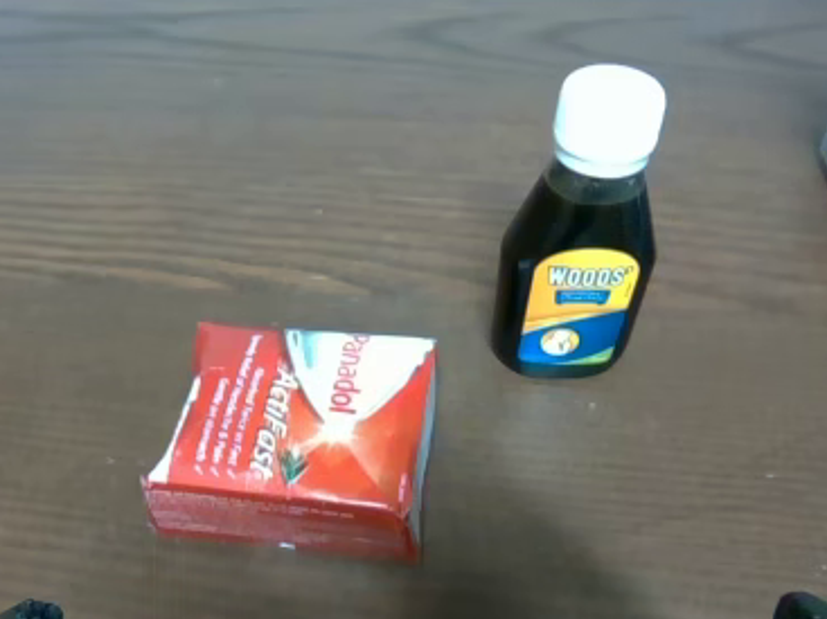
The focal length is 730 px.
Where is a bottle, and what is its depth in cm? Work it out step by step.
Pixel: (577, 250)
Edge pixels: (537, 376), (639, 71)
Size in pixels = √((639 − 537)² + (376 − 71)²) = 322 px
Real size ≈ 11.2 cm
Depth = focal length × real size ÷ size in pixels = 730 × 11.2 ÷ 322 = 25.4 cm
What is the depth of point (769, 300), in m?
0.311
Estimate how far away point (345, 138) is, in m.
0.396
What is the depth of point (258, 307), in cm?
31.1
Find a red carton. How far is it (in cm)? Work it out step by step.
Pixel: (291, 467)
Edge pixels: (178, 424), (427, 451)
Size in pixels = √((427 − 178)² + (451 − 424)²) = 250 px
Real size ≈ 7.7 cm
Depth = focal length × real size ÷ size in pixels = 730 × 7.7 ÷ 250 = 22.5 cm
